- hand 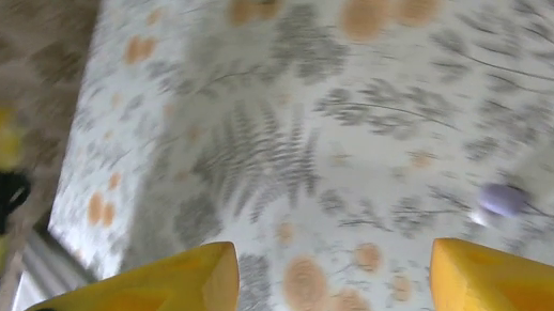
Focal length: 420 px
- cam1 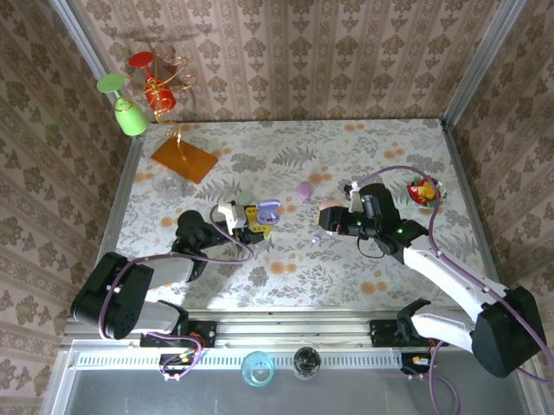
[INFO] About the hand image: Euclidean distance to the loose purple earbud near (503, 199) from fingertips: 139 millimeters
